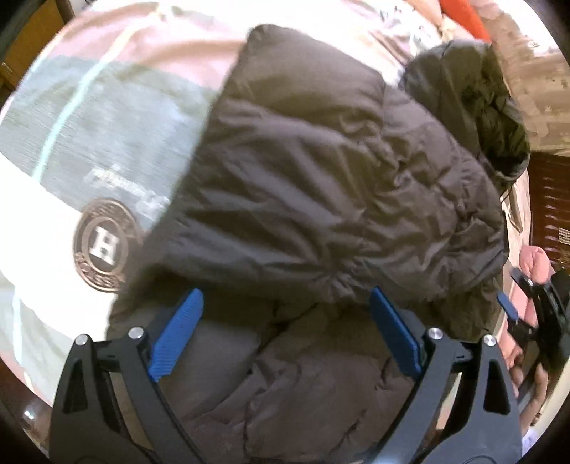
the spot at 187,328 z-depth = 8.3 cm
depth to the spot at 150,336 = 6.6 cm
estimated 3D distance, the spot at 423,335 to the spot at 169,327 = 10.1 cm
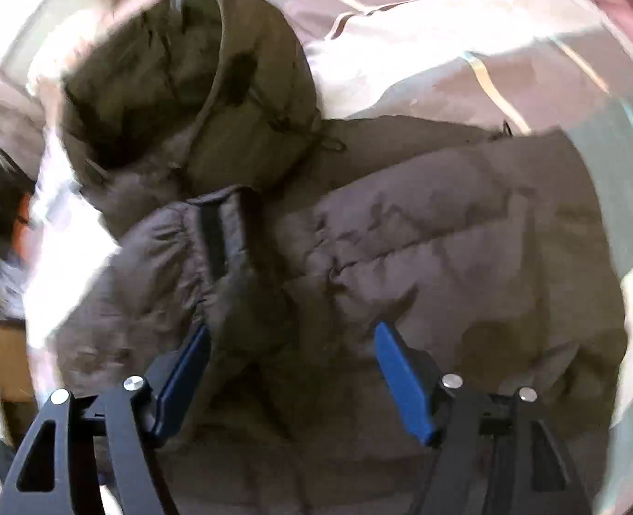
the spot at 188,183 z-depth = 19.6 cm
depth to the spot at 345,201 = 19.3 cm
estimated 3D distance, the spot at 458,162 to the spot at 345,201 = 8.4 cm
